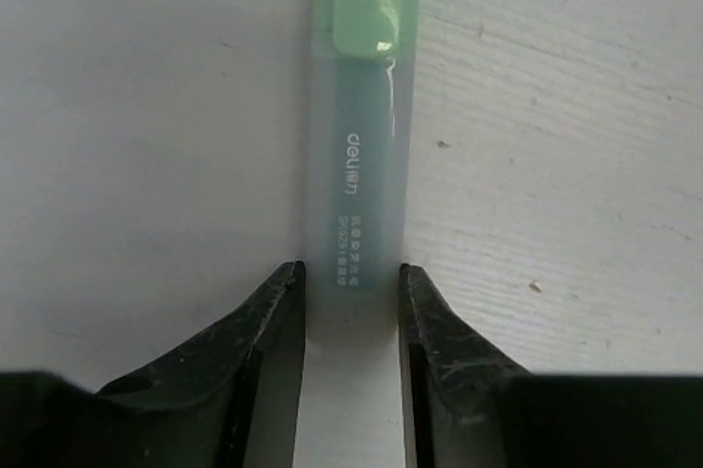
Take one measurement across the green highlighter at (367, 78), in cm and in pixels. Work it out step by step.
True size ≈ 2.4 cm
Opposite edges: (312, 76), (412, 80)
Apparent size = √((412 - 312)² + (80 - 76)²) = 100 px
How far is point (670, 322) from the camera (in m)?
0.17
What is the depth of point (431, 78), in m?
0.14
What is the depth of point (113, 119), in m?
0.14
